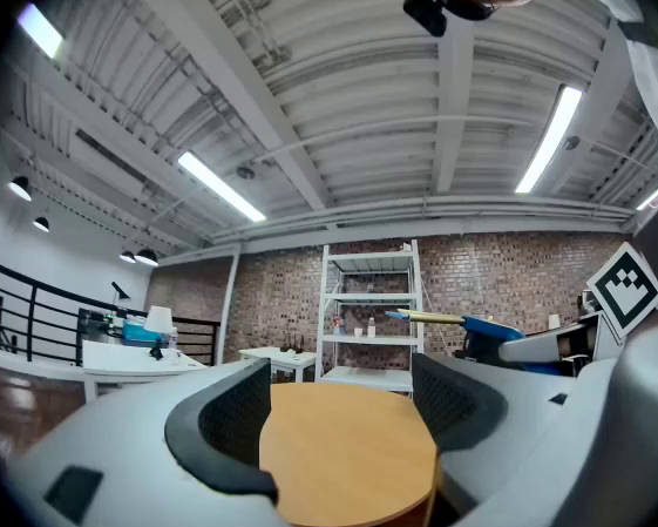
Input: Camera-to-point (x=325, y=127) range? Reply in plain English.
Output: In camera coordinates, point (x=325, y=127) has a depth of 162 centimetres.
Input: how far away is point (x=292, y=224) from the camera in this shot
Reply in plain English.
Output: From the viewpoint of this photo, point (x=292, y=224) is 279 centimetres away.
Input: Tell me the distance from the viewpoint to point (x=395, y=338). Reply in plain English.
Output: Relative to the camera, point (x=395, y=338) sits at a depth of 148 centimetres.
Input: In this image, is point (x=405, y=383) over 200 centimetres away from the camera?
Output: No
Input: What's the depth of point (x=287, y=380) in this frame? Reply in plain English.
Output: Point (x=287, y=380) is at a depth of 232 centimetres.
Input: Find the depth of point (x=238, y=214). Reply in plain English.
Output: From the look of it, point (x=238, y=214) is 329 centimetres from the camera.
